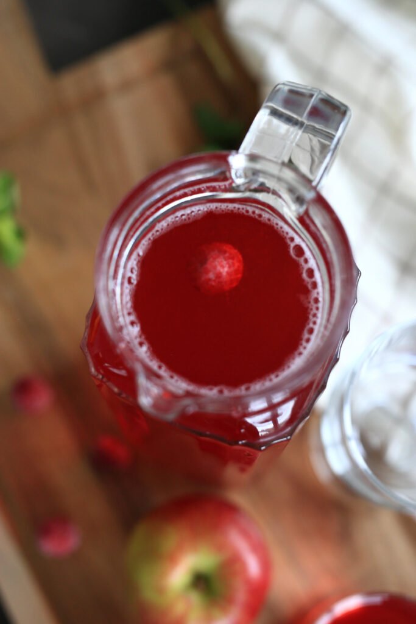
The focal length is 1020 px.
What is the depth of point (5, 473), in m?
0.529
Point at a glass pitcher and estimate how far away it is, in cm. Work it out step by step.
Pixel: (241, 326)
Edges: (166, 469), (297, 85)
Size in pixels = sqrt((297 - 166)^2 + (469 - 85)^2) = 406 px
True size: about 15.8 cm
Distance = focal length * true size / size in pixels = 1020 * 15.8 / 406 = 39.7 cm
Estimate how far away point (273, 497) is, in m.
0.527
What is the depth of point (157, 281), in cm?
40.3
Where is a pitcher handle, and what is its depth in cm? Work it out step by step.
Pixel: (298, 130)
Edges: (247, 132), (345, 127)
Size in pixels = sqrt((345 - 247)^2 + (132 - 127)^2) = 98 px
True size: about 3.8 cm
Distance = focal length * true size / size in pixels = 1020 * 3.8 / 98 = 39.6 cm
